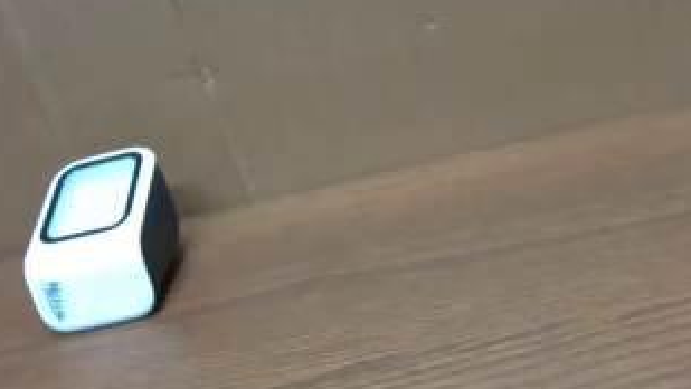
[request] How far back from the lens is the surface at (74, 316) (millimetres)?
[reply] ~531 mm
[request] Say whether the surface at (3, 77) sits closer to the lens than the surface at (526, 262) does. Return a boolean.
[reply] False
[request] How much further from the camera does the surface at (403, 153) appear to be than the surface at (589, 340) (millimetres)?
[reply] ~270 mm
